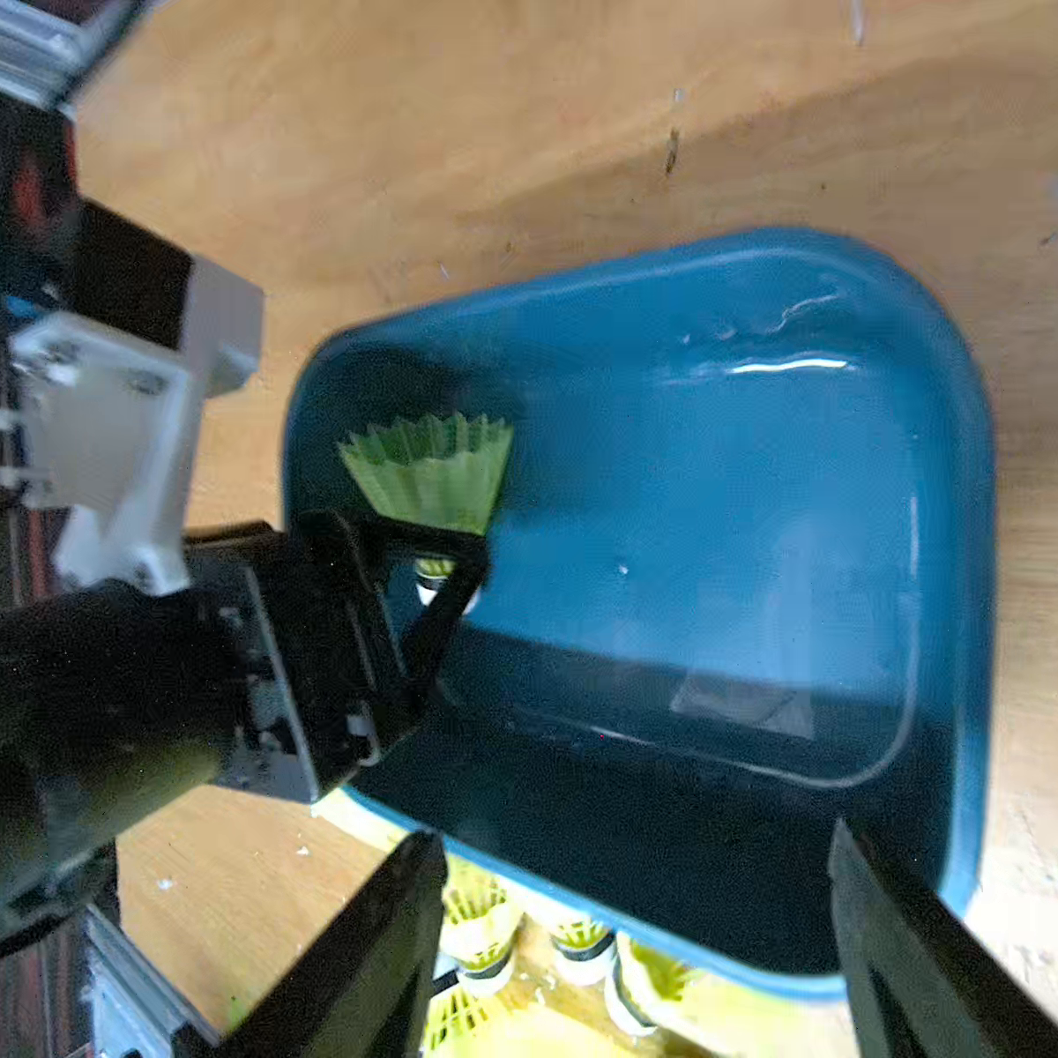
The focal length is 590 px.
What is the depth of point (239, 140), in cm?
36.1
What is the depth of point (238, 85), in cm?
35.7
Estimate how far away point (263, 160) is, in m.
0.35
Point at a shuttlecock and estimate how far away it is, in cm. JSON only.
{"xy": [428, 468], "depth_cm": 22.7}
